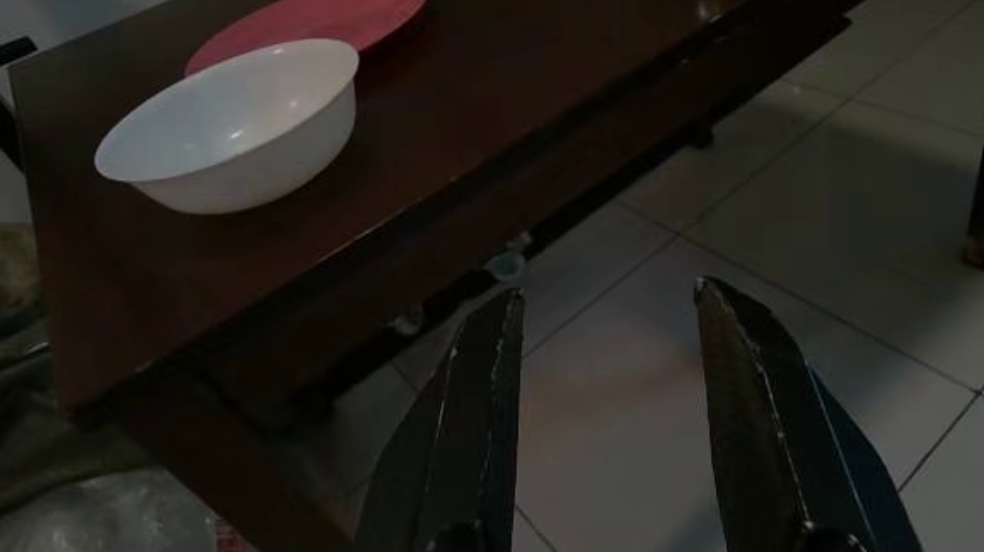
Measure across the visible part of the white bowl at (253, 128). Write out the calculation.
Physical size ≈ 12.7 cm
Endpoints: (117, 180), (353, 91)
Size in the image = √((353 − 117)² + (180 − 91)²) = 252 px
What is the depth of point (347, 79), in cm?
37.6
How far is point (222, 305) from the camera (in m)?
0.313
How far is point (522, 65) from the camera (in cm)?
44.2
